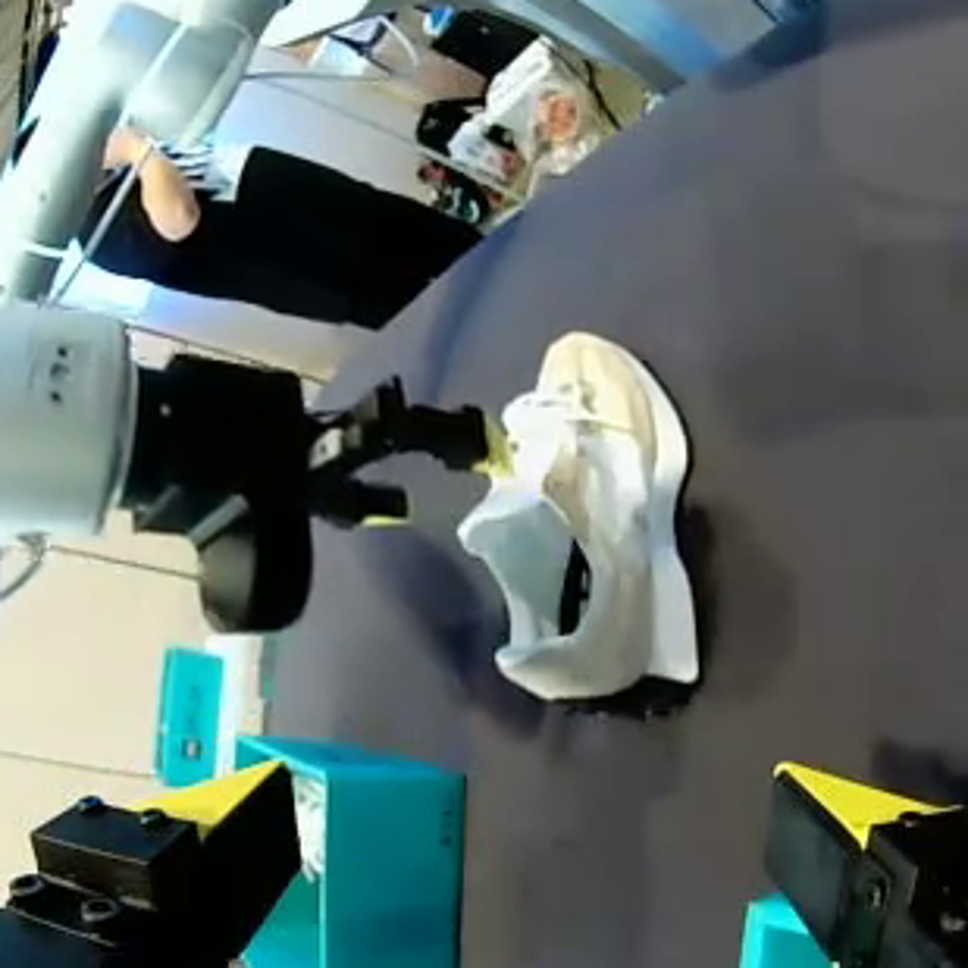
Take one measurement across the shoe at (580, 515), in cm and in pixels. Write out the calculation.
Physical span ≈ 13.8 cm
Edges: (464, 522), (673, 511)
Span in pixels = √((673 - 464)² + (522 - 511)²) = 209 px
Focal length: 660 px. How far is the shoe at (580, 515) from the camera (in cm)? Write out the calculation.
Distance = focal length × physical span / span in pixels = 660 × 13.8 / 209 = 43.6 cm
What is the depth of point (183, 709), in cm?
164.1
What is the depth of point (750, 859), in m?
0.345
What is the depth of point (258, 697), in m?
1.893
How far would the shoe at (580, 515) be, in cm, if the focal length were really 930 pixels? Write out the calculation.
Distance = focal length × physical span / span in pixels = 930 × 13.8 / 209 = 61.4 cm
